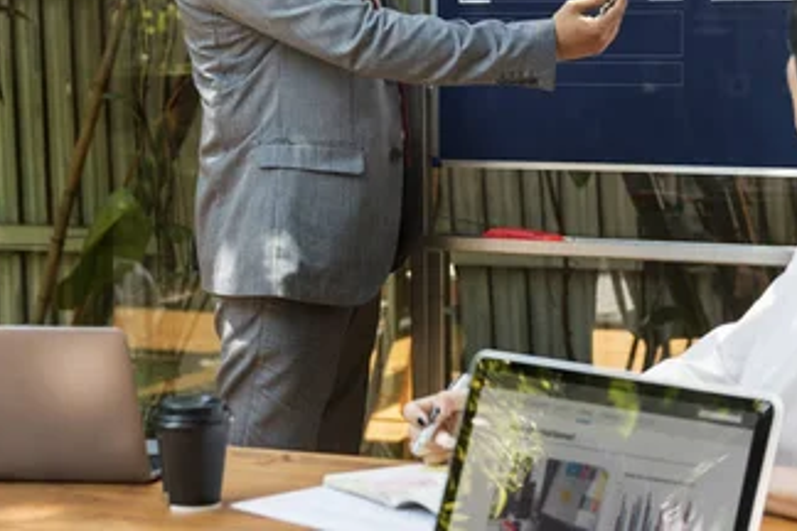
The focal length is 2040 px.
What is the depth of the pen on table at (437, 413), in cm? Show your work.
Edges: (461, 375), (439, 462)
Physical span ≈ 9.7 cm
Span in the image = √((461 − 439)² + (462 − 375)²) = 90 px
Distance = focal length × physical span / span in the image = 2040 × 9.7 / 90 = 219.9 cm
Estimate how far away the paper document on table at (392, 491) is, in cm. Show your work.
Edges: (323, 478), (442, 495)
Physical span ≈ 12.8 cm
Span in the image = √((442 − 323)² + (495 − 478)²) = 120 px
Distance = focal length × physical span / span in the image = 2040 × 12.8 / 120 = 217.6 cm
